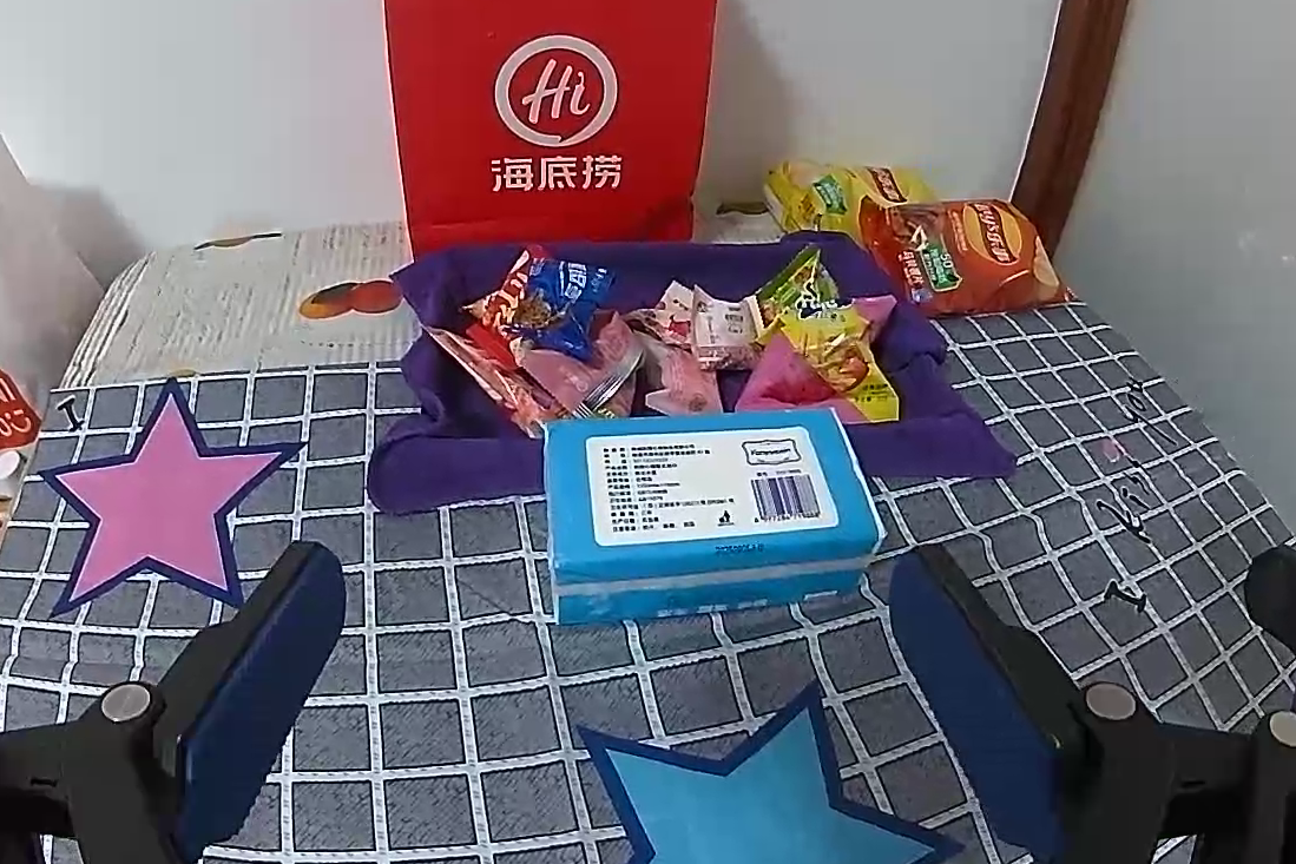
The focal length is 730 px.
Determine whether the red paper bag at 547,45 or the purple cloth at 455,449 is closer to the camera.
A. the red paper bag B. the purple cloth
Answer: B
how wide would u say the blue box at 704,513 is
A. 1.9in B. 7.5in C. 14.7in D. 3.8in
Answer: D
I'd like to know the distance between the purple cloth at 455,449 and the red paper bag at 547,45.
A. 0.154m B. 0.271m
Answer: B
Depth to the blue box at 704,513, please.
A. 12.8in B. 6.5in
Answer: A
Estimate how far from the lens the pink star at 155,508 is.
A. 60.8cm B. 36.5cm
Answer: B
